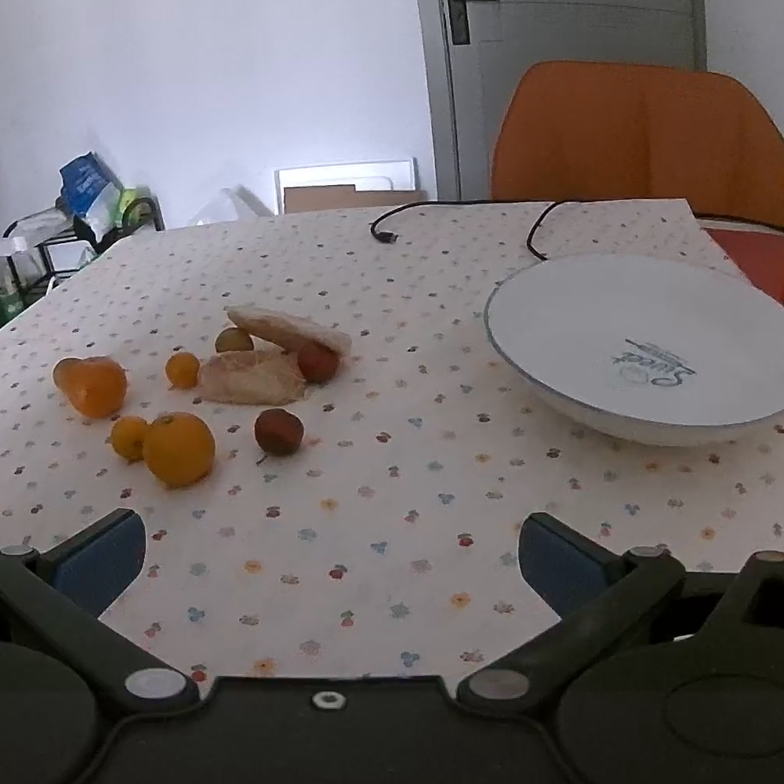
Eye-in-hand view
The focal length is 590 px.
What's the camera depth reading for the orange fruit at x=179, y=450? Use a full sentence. The estimated depth of the orange fruit at x=179, y=450 from the camera is 29.1 centimeters.
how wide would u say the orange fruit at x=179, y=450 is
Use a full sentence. Measured across, the orange fruit at x=179, y=450 comes to 3.8 centimeters.
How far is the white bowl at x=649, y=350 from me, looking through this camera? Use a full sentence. The white bowl at x=649, y=350 is at a depth of 33.7 centimeters.
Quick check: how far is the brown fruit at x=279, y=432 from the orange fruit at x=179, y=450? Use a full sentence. In the real scene, the brown fruit at x=279, y=432 and the orange fruit at x=179, y=450 are separated by 5.3 centimeters, point to point.
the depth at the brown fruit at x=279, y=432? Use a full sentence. In camera coordinates, the brown fruit at x=279, y=432 has a depth of 30.3 centimeters.
